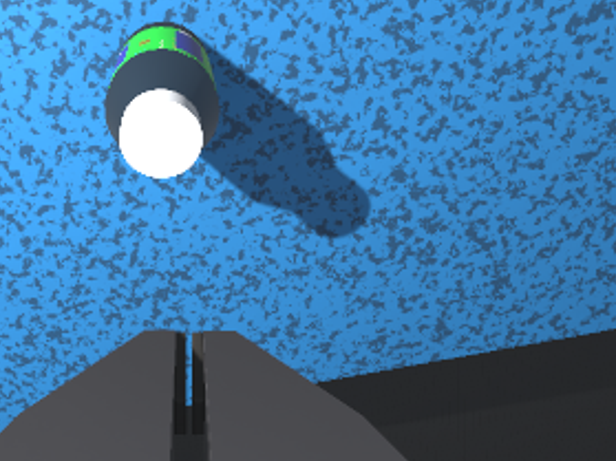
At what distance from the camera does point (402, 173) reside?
13.78 inches

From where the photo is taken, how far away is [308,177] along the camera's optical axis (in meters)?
0.338

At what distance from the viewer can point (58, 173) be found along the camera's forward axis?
303 mm

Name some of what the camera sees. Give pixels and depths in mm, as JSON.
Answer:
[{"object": "bottle", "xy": [162, 100], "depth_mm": 194}]

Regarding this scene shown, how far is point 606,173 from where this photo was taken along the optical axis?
37.9cm

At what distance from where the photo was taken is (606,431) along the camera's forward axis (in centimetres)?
174.1

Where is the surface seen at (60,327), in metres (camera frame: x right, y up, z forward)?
(-0.160, -0.063, 0.355)

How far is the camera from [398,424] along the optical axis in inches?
62.63

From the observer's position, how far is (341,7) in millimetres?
294

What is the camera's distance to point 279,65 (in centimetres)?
30.1

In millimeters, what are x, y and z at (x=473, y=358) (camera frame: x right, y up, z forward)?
(376, -301, 1518)
